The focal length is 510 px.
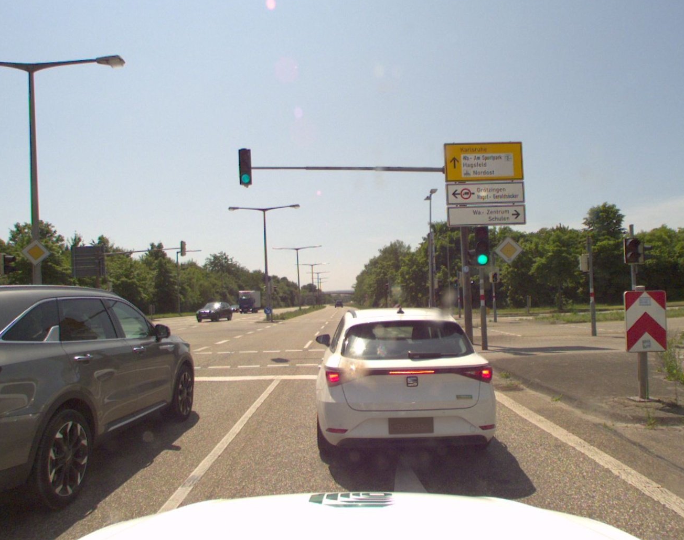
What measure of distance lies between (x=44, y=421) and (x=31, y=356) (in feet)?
1.54

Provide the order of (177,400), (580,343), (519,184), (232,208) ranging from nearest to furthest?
(177,400) → (580,343) → (519,184) → (232,208)

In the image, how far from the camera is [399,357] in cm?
441

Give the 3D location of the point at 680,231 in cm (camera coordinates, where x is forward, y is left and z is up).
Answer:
(6971, -4605, 511)

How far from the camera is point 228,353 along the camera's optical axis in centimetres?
1539

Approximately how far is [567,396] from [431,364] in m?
3.77

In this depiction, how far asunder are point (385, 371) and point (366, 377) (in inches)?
6.7

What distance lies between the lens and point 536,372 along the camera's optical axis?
29.9ft

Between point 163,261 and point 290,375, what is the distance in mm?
69286

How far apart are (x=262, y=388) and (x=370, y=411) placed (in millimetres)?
5077

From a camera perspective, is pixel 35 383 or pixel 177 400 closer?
pixel 35 383

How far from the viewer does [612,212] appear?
2182 inches

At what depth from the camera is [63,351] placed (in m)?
4.07

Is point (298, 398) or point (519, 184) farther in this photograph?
point (519, 184)

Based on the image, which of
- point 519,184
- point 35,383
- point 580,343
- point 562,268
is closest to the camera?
point 35,383

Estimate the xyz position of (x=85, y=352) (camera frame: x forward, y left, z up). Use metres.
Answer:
(4.28, 2.17, -0.70)

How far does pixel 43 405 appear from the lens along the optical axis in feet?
11.7

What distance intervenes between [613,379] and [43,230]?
6861 centimetres

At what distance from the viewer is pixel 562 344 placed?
15.0 metres

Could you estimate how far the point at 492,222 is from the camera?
1662 centimetres

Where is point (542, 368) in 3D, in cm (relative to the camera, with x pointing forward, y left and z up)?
(953, -379, -186)

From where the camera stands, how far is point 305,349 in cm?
1652

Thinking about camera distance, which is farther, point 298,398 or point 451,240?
point 451,240
